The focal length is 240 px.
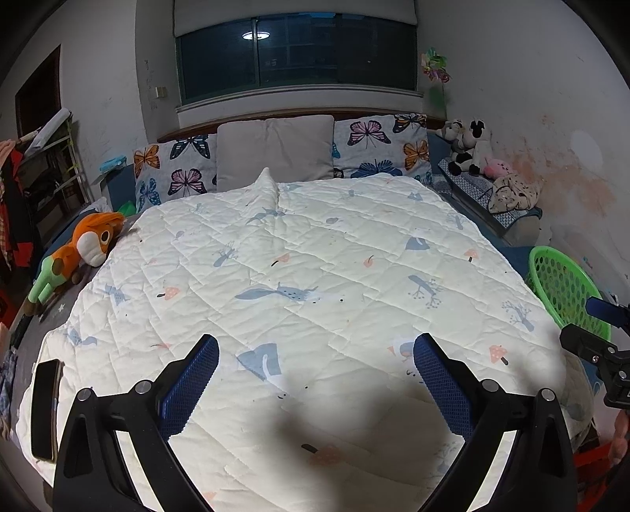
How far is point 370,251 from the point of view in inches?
14.05

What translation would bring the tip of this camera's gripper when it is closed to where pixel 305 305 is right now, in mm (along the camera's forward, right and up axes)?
(151, -10, -10)

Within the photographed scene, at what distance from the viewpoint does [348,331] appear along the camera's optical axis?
0.25 m

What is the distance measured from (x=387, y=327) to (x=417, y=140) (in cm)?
121.6

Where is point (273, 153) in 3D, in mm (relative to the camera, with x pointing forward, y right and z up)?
(1051, -191, 543)

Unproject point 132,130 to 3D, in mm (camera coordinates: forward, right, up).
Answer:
(1036, -1169, 879)

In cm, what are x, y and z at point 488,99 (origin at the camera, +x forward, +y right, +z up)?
(88.1, 103.1, 99.1)

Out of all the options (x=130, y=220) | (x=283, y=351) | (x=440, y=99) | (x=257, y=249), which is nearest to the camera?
(x=283, y=351)

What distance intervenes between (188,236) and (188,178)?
2.713 feet

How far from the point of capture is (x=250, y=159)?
1055mm

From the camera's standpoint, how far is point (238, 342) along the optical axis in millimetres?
247

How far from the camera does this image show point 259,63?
1429mm

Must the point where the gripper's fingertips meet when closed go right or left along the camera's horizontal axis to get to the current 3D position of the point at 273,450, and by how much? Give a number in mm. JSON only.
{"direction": "left", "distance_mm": 33}

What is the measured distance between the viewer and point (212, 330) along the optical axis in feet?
0.85

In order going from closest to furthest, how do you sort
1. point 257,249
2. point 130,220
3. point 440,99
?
point 257,249, point 130,220, point 440,99

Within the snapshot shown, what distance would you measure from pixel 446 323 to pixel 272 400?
0.21 meters

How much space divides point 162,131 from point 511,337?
2.02 metres

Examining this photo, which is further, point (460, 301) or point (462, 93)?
point (462, 93)

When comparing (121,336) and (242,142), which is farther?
(242,142)

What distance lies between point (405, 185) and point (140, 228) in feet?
2.18

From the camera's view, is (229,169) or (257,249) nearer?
(257,249)

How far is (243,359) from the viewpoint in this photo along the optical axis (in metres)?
0.23

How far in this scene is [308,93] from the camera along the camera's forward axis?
1.54m

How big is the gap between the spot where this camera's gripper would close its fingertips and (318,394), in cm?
10.5

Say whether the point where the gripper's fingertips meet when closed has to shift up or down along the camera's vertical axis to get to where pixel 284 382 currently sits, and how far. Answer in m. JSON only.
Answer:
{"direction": "down", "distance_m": 0.073}

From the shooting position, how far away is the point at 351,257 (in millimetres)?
346

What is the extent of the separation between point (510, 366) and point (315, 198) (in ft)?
1.51
